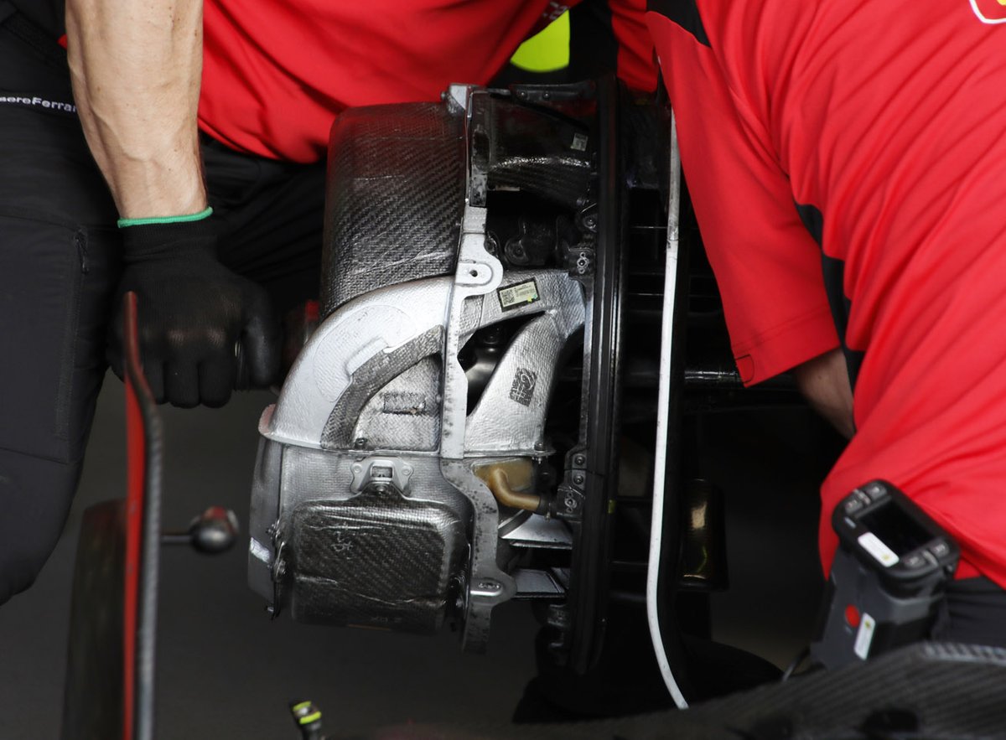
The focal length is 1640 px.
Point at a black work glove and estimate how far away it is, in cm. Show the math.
Pixel: (193, 317)
Edge pixels: (141, 226), (233, 387)
Size in the image = √((233 − 141)² + (387 − 226)²) = 185 px
Real size ≈ 14.8 cm
Distance from the camera = focal length × real size ÷ size in the image = 1640 × 14.8 ÷ 185 = 131.2 cm
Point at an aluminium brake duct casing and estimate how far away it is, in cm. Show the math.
Pixel: (406, 375)
Edge pixels: (361, 624), (469, 90)
Size in the image = √((469 − 361)² + (624 − 90)²) = 545 px
Real size ≈ 42.4 cm
Distance from the camera = focal length × real size ÷ size in the image = 1640 × 42.4 ÷ 545 = 127.6 cm
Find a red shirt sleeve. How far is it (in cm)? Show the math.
Pixel: (745, 214)
Edge pixels: (655, 12), (794, 365)
Size in the image = √((794 − 655)² + (365 − 12)²) = 379 px
Real size ≈ 26.5 cm
Distance from the camera = focal length × real size ÷ size in the image = 1640 × 26.5 ÷ 379 = 114.7 cm
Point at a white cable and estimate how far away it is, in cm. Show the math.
Pixel: (662, 434)
Edge pixels: (674, 125), (674, 700)
Size in the image = 700 − 125 = 575 px
Real size ≈ 43.5 cm
Distance from the camera = focal length × real size ÷ size in the image = 1640 × 43.5 ÷ 575 = 124.1 cm
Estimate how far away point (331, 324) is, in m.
1.249
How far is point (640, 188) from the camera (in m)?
1.296
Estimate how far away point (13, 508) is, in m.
1.295
